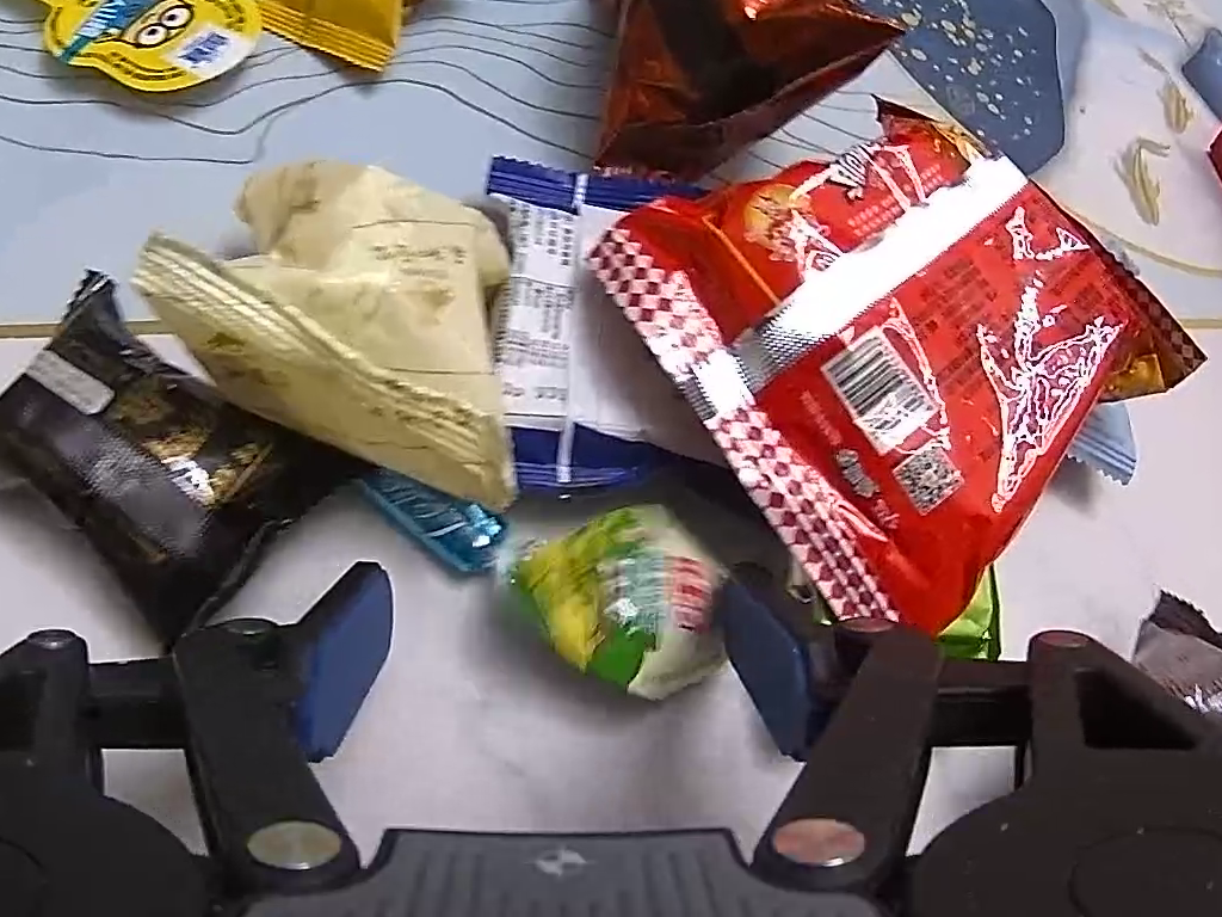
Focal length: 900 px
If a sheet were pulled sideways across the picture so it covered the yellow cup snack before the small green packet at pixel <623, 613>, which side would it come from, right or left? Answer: left
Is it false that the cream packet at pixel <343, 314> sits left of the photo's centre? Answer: no
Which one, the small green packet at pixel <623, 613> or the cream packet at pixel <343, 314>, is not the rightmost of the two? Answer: the cream packet
